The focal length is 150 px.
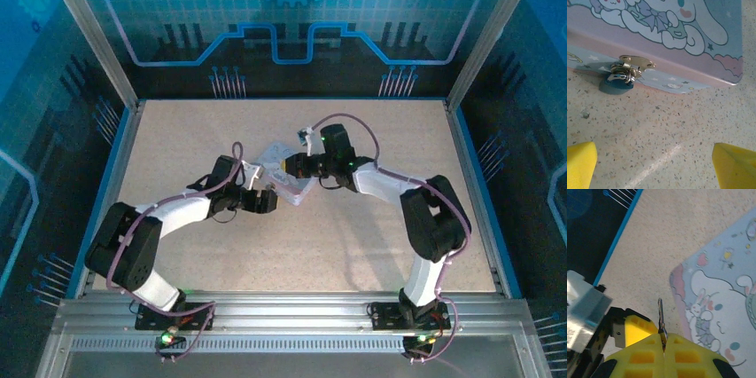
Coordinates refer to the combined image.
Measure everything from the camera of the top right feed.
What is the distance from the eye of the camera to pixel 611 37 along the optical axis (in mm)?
75

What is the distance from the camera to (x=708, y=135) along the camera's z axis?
200mm

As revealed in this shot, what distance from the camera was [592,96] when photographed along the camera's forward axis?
0.135 m

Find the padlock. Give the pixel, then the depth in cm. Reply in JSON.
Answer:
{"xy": [617, 82], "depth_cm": 11.8}

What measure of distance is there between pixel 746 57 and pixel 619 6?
258mm

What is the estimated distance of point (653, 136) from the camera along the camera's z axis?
6.30 inches

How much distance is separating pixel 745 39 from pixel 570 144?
30.8 centimetres

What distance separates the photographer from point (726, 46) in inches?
4.75

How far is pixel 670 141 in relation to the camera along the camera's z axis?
0.170 meters

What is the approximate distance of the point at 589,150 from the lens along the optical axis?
0.082m

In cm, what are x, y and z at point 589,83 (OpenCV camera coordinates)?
(-6.5, -0.9, 13.5)

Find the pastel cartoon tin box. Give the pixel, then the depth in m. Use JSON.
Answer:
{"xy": [683, 23], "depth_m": 0.101}

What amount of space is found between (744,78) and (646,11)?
22.7cm

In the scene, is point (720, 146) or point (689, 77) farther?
point (689, 77)

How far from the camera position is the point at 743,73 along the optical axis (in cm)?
26.1

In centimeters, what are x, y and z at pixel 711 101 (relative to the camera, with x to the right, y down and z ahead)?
(6.8, 0.9, 21.2)

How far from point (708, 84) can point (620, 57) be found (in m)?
0.073

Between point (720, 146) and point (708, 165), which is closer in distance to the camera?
point (720, 146)
